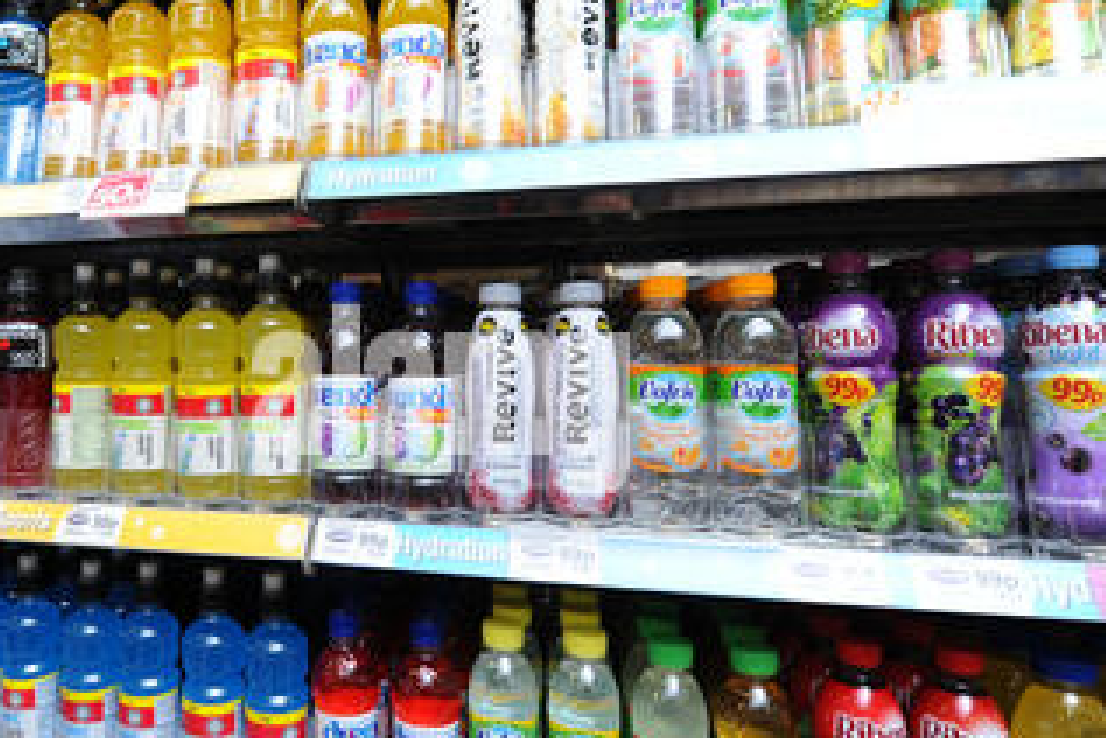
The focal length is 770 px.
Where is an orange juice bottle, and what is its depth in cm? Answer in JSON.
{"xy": [264, 61], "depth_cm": 70.5}
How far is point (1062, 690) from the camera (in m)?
0.601
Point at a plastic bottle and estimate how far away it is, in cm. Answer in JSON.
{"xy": [1079, 403], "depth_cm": 57.0}
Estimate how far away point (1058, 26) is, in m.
0.575
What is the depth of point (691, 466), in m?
0.640
